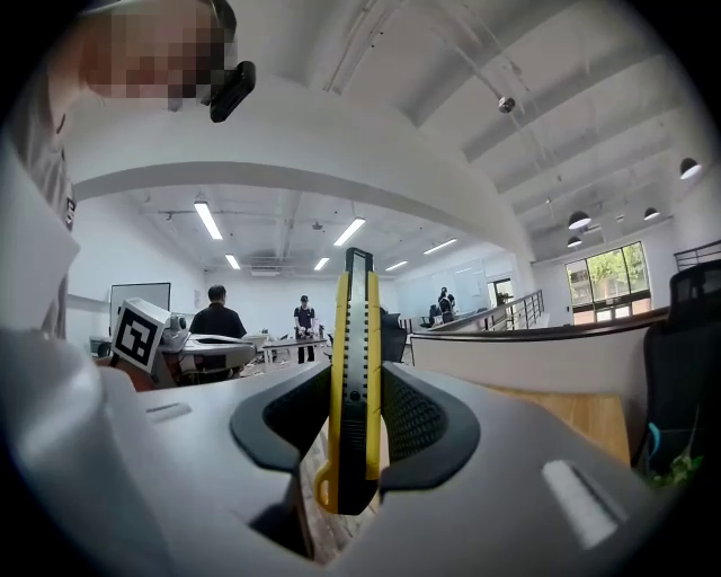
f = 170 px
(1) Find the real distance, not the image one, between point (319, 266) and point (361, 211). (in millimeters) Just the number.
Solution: 2446
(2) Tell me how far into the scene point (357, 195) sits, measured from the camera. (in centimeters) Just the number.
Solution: 133.3
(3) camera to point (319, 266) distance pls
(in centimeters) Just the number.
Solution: 565.5
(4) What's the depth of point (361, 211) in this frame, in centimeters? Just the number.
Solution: 405.4
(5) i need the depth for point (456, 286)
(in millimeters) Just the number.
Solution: 5328
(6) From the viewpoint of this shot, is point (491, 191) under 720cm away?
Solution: Yes
